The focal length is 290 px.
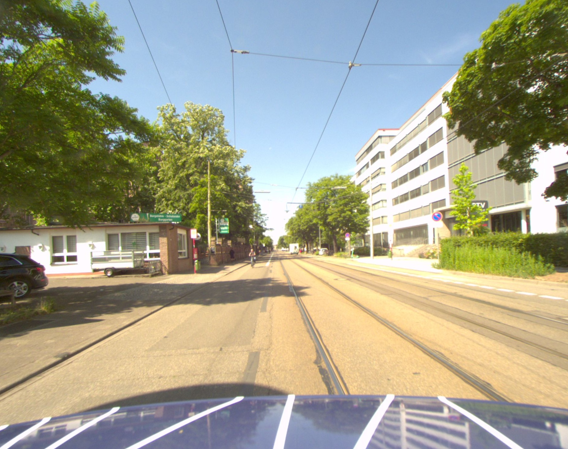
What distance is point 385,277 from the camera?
47.6 feet

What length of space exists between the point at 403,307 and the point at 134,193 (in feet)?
200

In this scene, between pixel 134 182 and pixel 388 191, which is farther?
pixel 388 191

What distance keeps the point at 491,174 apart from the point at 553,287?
23.4m

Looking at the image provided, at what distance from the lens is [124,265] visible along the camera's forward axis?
57.7 feet

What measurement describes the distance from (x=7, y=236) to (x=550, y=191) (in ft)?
95.6

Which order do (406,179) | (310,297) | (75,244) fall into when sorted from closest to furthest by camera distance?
(310,297) → (75,244) → (406,179)

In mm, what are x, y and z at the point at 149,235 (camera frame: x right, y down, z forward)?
(-8895, 767, 19635)

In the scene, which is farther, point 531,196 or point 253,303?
point 531,196

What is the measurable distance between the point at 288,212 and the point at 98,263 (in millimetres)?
18315

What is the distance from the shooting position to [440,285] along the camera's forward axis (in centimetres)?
1088

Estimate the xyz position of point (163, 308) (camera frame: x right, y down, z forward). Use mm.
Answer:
(-3624, 2549, 8783)

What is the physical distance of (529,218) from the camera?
94.7 feet

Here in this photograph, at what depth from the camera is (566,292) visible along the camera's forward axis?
8951 millimetres

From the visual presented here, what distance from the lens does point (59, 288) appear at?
13.9 meters

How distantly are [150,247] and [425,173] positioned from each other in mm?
38424

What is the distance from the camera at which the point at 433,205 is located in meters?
40.6

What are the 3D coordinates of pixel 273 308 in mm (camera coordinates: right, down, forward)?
(-289, 2389, 8122)

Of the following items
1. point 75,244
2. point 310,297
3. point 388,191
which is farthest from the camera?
point 388,191

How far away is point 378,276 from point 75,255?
1899cm

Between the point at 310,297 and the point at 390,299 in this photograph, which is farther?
the point at 310,297

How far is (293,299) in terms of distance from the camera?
9418 mm

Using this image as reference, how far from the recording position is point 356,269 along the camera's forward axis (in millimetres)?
20365
